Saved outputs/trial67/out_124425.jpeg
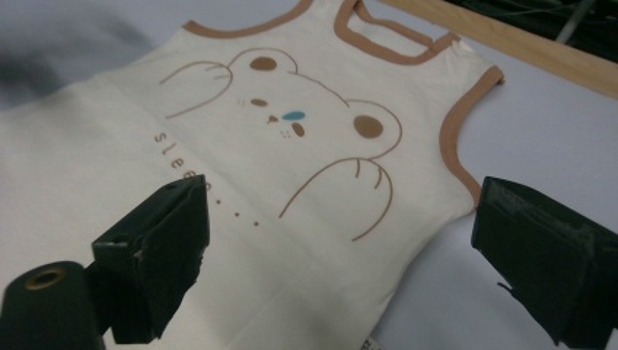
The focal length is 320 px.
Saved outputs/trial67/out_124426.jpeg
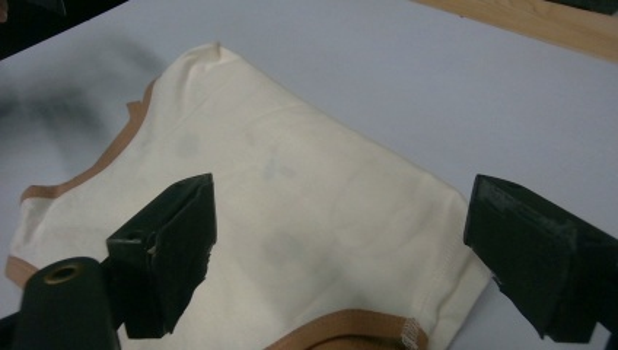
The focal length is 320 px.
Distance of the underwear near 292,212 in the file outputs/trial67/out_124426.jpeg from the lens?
About 198 mm.
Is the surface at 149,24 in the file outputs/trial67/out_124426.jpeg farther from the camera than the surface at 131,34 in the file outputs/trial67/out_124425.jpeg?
Yep.
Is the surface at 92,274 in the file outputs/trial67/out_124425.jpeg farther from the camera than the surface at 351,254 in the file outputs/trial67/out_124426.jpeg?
Nope.
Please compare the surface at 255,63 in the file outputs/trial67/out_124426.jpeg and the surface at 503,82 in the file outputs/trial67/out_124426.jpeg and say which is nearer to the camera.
The surface at 503,82 in the file outputs/trial67/out_124426.jpeg.
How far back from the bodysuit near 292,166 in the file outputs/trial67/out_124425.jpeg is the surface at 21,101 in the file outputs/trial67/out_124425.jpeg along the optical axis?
About 42 mm.
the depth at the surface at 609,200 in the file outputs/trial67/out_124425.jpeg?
About 187 mm.
